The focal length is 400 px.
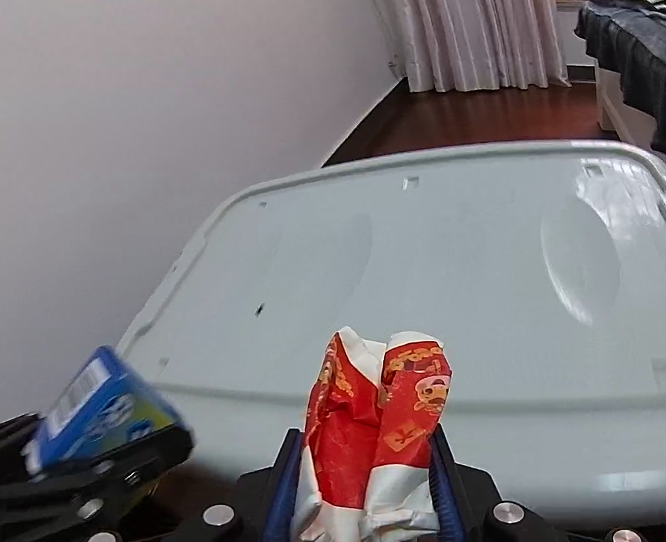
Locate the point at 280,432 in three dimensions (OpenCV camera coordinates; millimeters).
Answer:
(-40, 116, 275)

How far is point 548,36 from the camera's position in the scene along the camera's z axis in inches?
57.90

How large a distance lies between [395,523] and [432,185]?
1.418 feet

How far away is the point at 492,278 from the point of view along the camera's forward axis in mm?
321

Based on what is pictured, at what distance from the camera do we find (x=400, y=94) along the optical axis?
192.5 centimetres

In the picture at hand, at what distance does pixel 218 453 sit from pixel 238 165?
0.856 m

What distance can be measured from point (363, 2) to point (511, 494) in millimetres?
1988

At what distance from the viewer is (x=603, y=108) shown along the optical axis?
1097mm

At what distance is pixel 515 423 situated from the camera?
215 mm

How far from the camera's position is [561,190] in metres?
0.381

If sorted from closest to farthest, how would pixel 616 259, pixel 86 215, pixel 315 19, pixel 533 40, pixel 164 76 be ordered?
pixel 616 259, pixel 86 215, pixel 164 76, pixel 315 19, pixel 533 40

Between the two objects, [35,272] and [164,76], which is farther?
[164,76]

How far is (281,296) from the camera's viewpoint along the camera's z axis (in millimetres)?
404

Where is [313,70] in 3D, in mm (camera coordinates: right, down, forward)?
(-80, -708, 1286)

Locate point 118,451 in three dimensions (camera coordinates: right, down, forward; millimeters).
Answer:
(-87, 66, 131)

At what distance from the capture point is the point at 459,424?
0.230 m

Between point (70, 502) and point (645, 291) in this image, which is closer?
point (70, 502)

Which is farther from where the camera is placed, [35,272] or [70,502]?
[35,272]

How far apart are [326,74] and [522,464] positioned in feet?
4.761

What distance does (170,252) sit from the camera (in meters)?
0.825

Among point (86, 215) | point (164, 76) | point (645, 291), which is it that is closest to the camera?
point (645, 291)

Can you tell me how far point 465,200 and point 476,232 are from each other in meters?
0.060

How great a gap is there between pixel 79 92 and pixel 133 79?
0.447ft
